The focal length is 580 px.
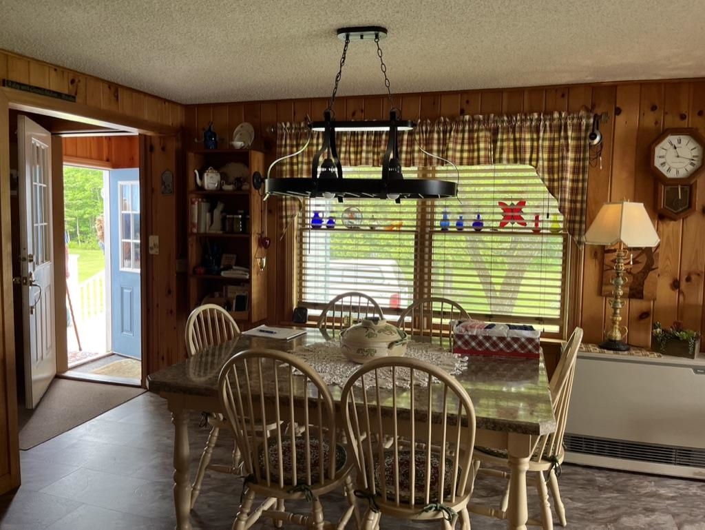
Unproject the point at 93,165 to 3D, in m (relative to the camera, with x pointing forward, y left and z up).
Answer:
(5.95, 2.64, 1.01)

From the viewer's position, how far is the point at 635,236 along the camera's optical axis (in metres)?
3.34

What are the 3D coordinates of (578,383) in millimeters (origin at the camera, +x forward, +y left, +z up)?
(3488, -1357, -710)

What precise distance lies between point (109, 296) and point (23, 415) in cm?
218

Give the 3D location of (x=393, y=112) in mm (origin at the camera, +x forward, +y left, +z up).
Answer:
(2303, -162, 602)

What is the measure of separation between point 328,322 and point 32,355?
2.24m

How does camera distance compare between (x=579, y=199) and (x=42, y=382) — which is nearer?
(x=579, y=199)

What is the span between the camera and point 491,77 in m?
3.63

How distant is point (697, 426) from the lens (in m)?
3.30

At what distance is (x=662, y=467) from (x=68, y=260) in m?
6.13

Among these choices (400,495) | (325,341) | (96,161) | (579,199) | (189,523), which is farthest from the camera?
(96,161)

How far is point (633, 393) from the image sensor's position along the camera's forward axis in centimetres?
340

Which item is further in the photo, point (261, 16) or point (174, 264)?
point (174, 264)

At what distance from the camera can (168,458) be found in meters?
3.48

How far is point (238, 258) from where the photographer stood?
4.65 meters

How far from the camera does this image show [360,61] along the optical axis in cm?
334

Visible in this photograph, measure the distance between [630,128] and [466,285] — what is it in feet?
4.76

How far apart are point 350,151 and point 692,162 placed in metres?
2.20

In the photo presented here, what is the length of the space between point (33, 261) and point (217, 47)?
240 cm

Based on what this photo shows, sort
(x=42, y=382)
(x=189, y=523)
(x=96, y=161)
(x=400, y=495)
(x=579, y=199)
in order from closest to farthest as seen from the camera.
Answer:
(x=400, y=495)
(x=189, y=523)
(x=579, y=199)
(x=42, y=382)
(x=96, y=161)

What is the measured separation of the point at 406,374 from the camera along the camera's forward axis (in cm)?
244

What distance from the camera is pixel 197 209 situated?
4.46 m

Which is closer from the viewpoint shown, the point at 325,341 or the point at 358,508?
the point at 358,508
